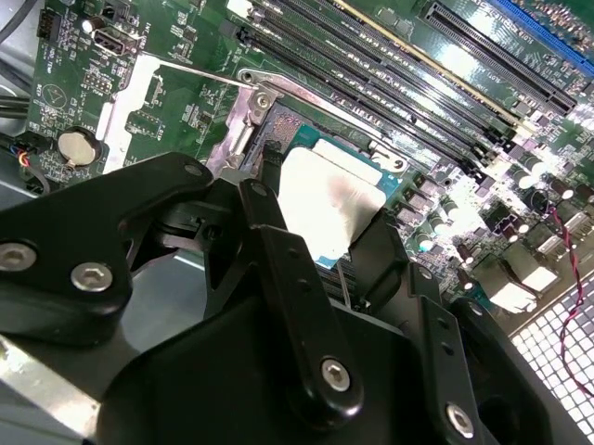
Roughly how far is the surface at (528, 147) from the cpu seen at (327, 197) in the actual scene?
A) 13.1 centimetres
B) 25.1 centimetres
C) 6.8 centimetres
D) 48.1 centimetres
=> A) 13.1 centimetres
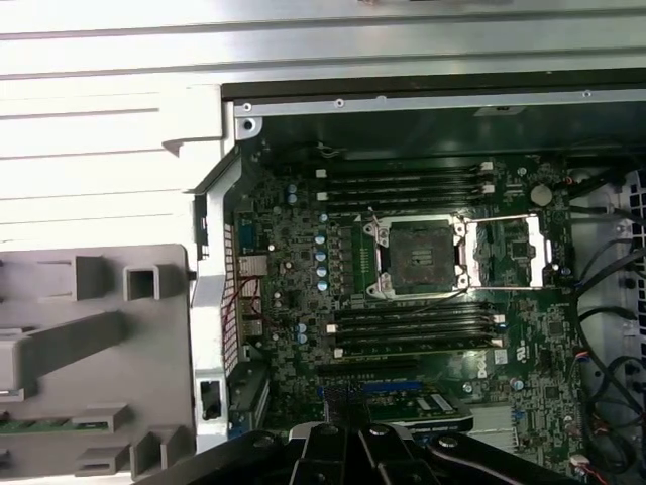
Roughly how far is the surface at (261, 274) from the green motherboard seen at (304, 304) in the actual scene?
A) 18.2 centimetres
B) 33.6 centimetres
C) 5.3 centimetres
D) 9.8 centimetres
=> C) 5.3 centimetres
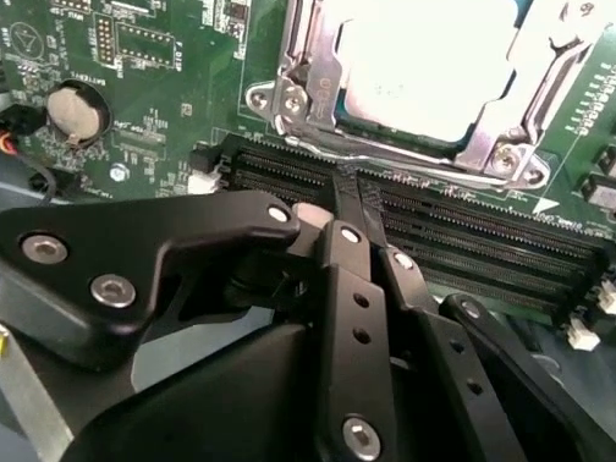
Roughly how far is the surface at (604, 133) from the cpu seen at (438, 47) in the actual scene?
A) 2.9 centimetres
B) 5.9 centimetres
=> B) 5.9 centimetres
